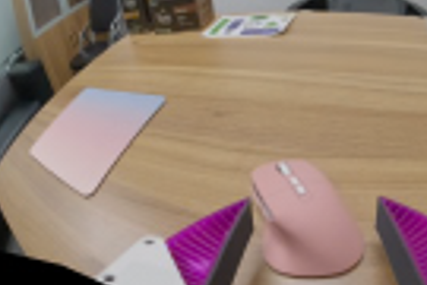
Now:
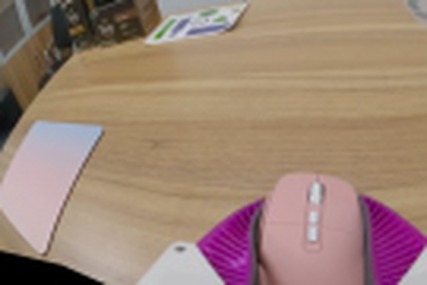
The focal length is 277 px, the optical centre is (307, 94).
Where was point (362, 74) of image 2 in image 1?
[388, 79]
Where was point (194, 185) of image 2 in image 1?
[252, 144]
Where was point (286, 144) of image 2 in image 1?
[326, 122]
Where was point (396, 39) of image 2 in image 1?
[419, 56]
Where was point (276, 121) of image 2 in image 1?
[319, 106]
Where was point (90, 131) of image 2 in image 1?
[151, 99]
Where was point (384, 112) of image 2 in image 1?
[402, 108]
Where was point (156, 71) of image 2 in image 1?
[215, 59]
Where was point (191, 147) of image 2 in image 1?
[249, 117]
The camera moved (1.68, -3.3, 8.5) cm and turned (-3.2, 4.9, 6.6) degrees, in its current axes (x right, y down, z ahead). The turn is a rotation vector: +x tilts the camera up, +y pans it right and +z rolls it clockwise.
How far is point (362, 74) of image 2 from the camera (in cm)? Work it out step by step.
Match in image 1: (388, 79)
Lens distortion: small
With the camera's turn undone = (388, 79) rotated by (3.2, -4.9, -6.6) degrees = (360, 56)
Shift in y = 56 - 74 = -18 px
Pixels from centre = 56 - 94 = -38 px
Depth = (focal length * move down - pixels from centre * move ahead) / shift = (277 * (-3.3) - (-38) * 8.5) / (-18) = (-914.1 - (-323)) / (-18) = -591.1 / (-18) = 32.8 cm
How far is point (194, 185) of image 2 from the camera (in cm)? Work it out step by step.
Match in image 1: (252, 144)
Lens distortion: too large to triangulate
Depth ~ 22.5 cm
